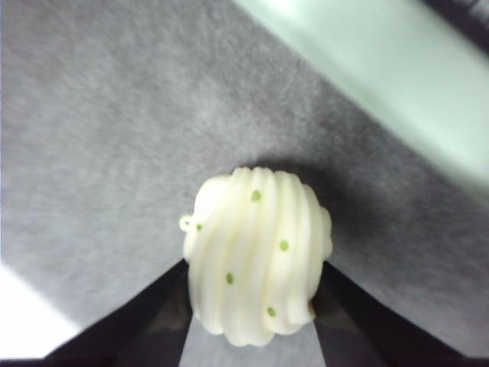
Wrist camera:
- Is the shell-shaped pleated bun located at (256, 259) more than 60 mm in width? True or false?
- false
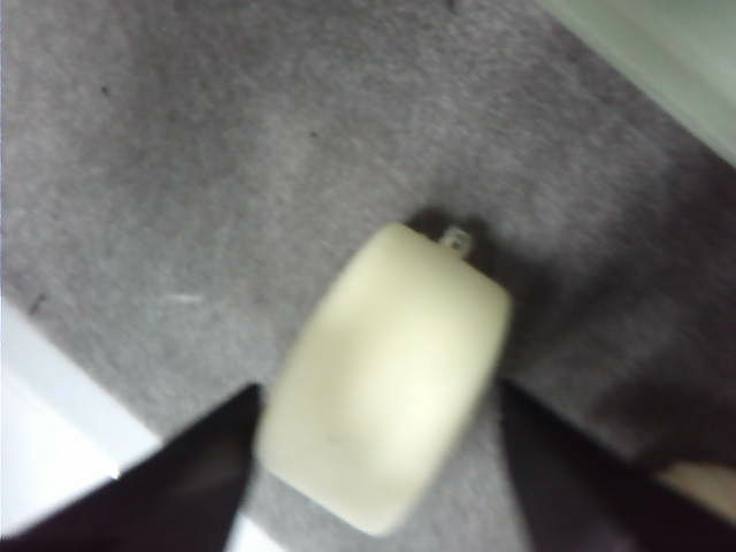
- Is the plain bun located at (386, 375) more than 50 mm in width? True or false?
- false
